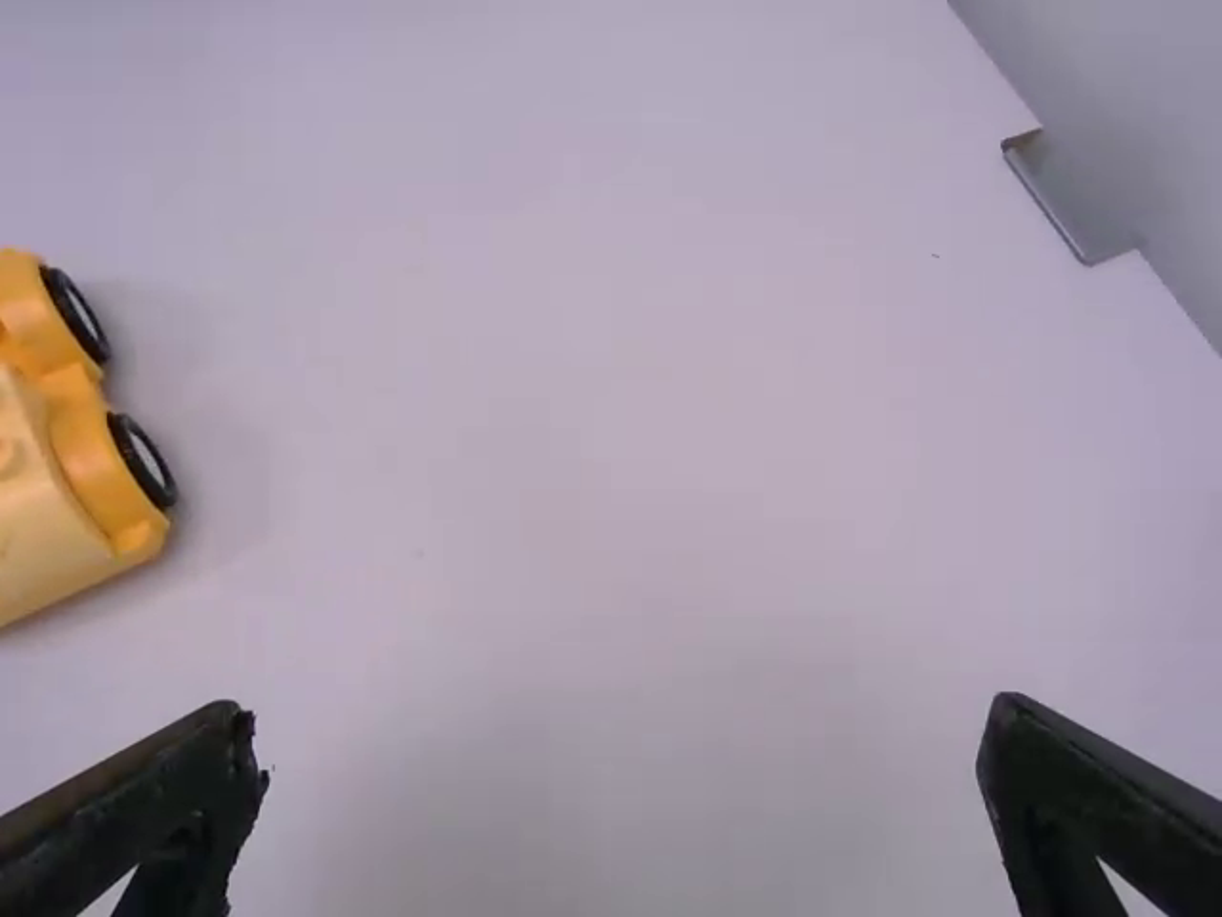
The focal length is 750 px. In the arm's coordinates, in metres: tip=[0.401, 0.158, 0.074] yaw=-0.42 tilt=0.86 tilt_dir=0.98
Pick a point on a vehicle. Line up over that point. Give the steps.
Vehicle: at (67, 436)
Spot straight below the gripper: (540, 760)
Offset right in the picture ~ -0.115 m
Offset up in the picture ~ 0.069 m
Picture right, in the arm's axes = (cos(yaw), sin(yaw)) = (cos(-0.42), sin(-0.42)) = (0.913, -0.408)
Picture up, in the arm's axes = (-sin(yaw), cos(yaw)) = (0.408, 0.913)
Move = offset right * picture right + offset up * picture up = -0.115 * (0.913, -0.408) + 0.069 * (0.408, 0.913) = (-0.077, 0.110) m
New position = tip + move = (0.401, 0.158) + (-0.077, 0.110) = (0.324, 0.268) m
Length of the move = sqrt((-0.077)**2 + 0.110**2) = 0.134 m
Already lined up (within 0.02 m)? 0.134 >= 0.02, so no
